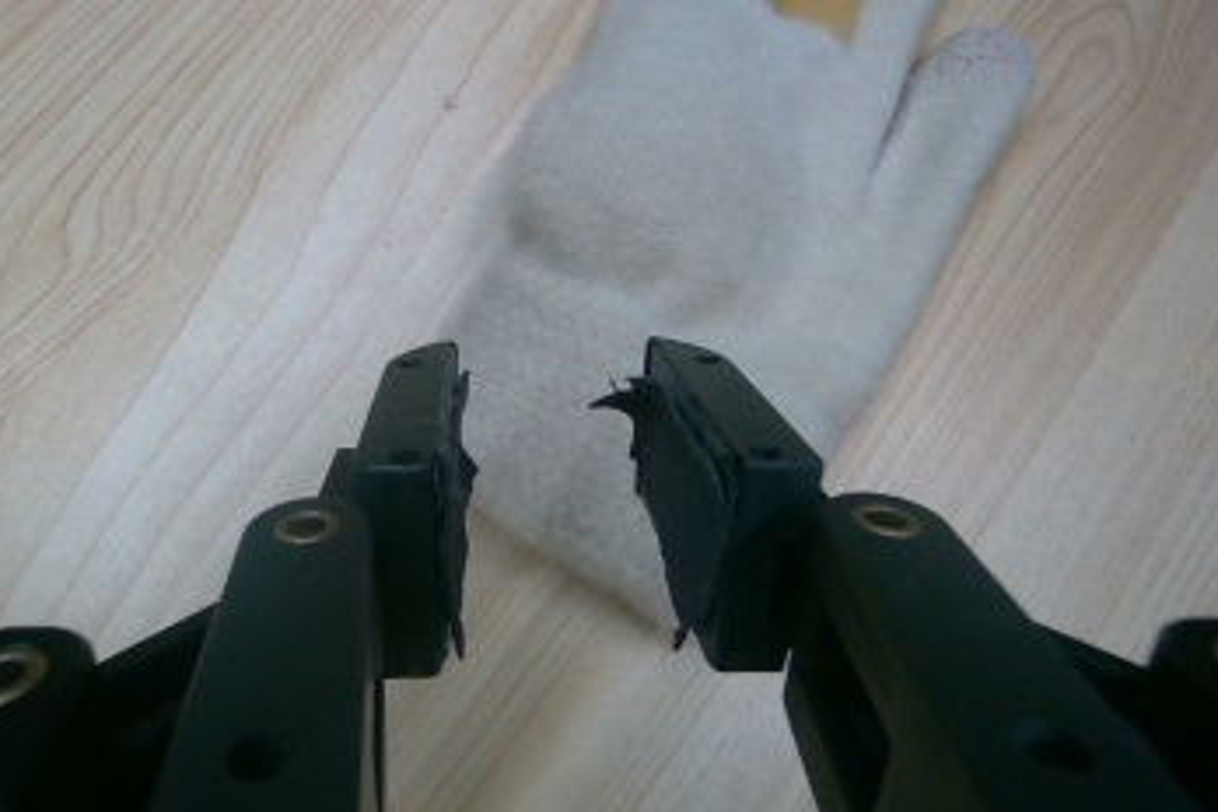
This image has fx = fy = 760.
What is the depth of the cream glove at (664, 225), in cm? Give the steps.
Real span ≈ 9.5 cm
Edges: (518, 134), (886, 364)
Span in the image = √((886 - 518)² + (364 - 134)²) = 434 px
Depth = focal length · real span / span in the image = 760 · 9.5 / 434 = 16.6 cm
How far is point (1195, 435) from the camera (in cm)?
15.9
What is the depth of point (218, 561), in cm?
15.0
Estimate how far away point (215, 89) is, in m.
0.185
